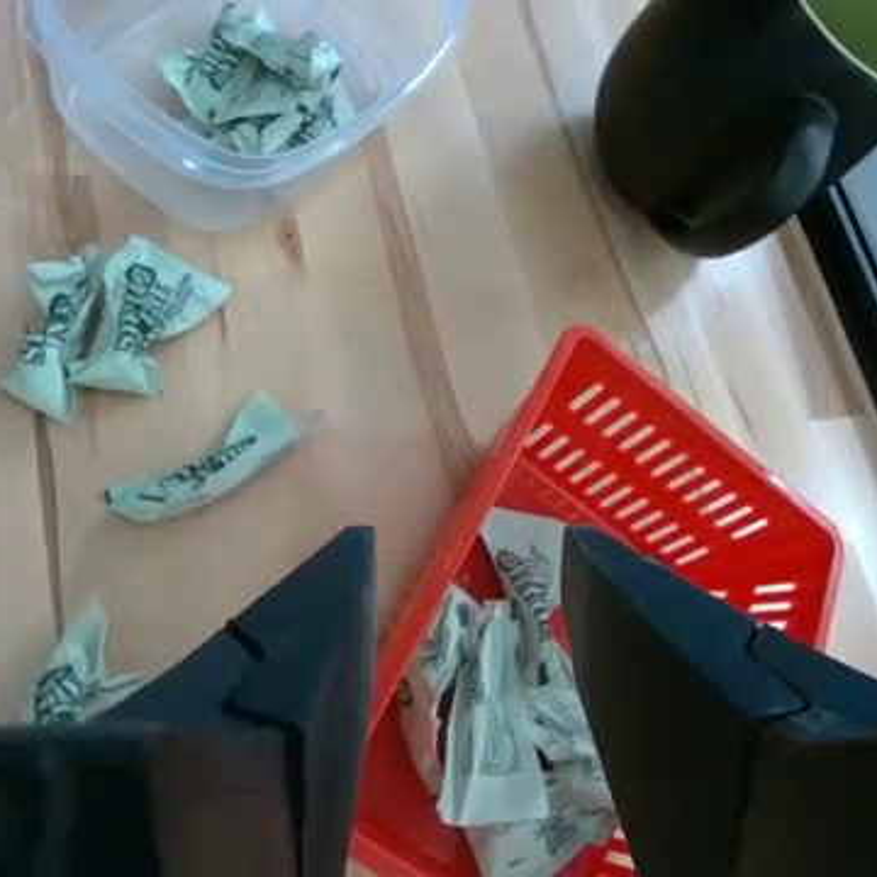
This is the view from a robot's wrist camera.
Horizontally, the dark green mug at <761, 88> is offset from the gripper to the right.
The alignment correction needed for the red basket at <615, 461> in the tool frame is 0.06m to the right and 0.04m down.
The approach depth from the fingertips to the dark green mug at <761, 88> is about 0.20m.
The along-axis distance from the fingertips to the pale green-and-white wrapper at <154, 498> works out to 0.09m.
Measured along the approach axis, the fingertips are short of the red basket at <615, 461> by 0.14m.
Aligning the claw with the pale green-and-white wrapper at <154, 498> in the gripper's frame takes 0.08m to the left and 0.03m down.
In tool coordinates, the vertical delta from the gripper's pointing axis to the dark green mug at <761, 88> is 0.07m up.
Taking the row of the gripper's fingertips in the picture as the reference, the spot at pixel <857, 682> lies below it.
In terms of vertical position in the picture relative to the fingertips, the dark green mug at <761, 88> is further up.
